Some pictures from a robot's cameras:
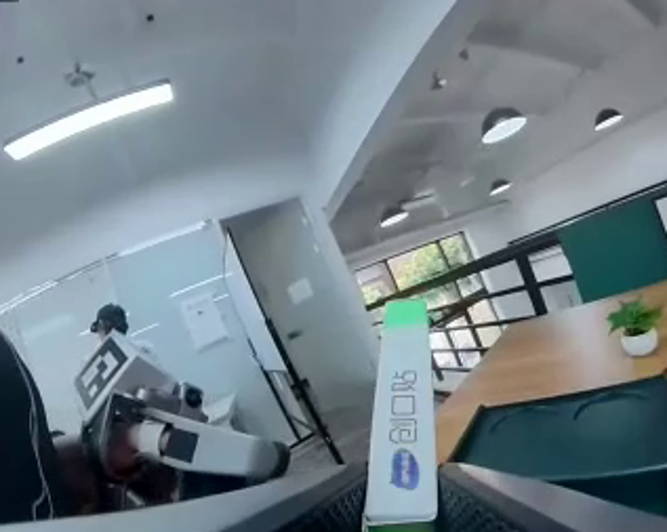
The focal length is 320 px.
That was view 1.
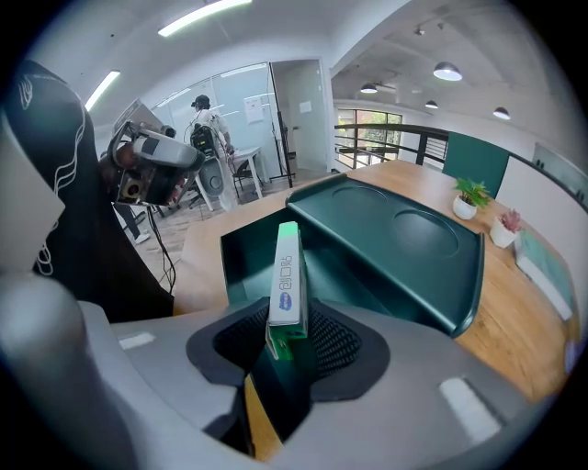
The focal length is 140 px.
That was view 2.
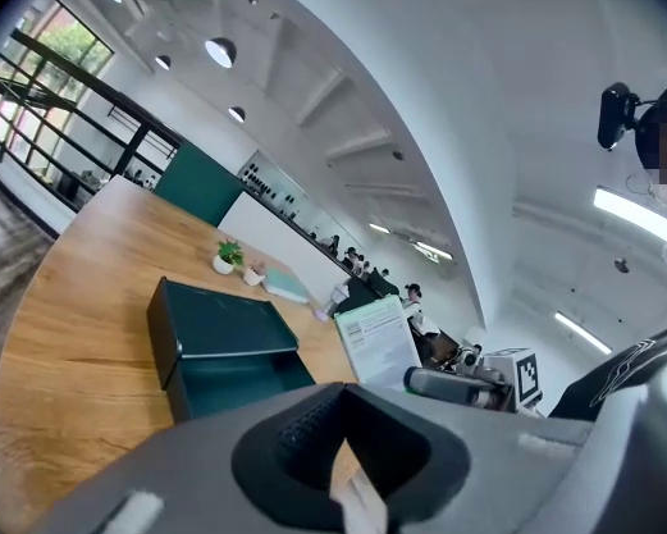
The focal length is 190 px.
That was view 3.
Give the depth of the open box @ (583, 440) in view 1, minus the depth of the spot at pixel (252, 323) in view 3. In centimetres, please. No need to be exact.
-12

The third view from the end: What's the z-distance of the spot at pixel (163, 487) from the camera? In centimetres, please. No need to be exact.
21

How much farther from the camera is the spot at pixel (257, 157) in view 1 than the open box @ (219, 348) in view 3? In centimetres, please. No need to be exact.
309

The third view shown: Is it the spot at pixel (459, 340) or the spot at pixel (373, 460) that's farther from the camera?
spot at pixel (459, 340)

